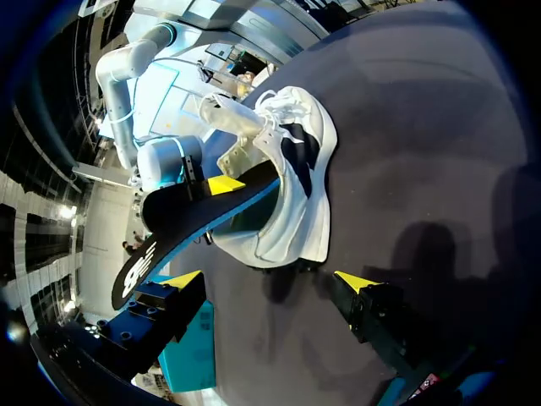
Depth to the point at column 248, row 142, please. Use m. That's 0.207 meters.
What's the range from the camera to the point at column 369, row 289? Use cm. Roughly 6.6 centimeters.
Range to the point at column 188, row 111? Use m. That's 2.894 meters.
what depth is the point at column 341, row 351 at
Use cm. 14.3 centimeters, roughly.
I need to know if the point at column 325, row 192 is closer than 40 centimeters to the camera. yes
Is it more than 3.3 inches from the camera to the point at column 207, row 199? yes
